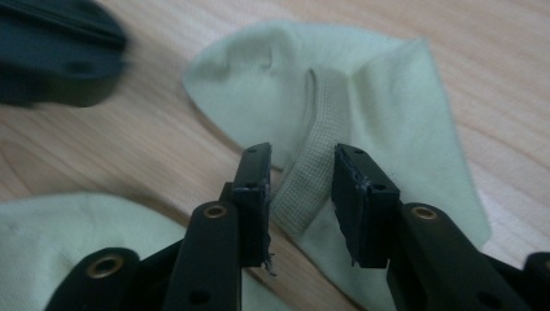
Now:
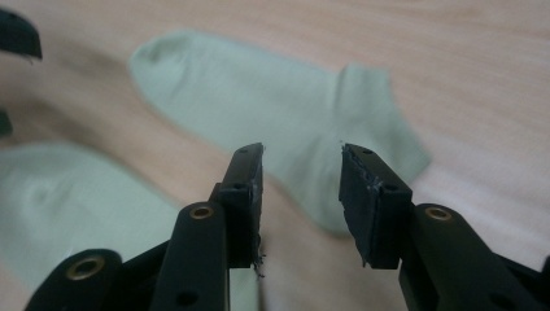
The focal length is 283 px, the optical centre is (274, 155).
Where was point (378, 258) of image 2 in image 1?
on the gripper
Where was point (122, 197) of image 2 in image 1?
hidden
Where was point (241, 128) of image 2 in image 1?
hidden
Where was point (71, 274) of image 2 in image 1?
on the gripper
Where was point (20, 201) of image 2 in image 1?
[37, 261]
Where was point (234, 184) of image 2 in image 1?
on the gripper
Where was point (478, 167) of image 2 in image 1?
out of view
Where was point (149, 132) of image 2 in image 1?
hidden
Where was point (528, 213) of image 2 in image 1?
out of view
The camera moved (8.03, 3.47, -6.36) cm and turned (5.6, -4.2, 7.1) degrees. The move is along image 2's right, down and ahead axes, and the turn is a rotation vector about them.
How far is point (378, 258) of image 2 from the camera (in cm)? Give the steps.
Match in image 1: it moves with the camera, so can't triangulate
Depth ≈ 7.8 cm
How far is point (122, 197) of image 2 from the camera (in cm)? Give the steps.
Match in image 1: hidden, so can't triangulate
Depth ≈ 16.6 cm
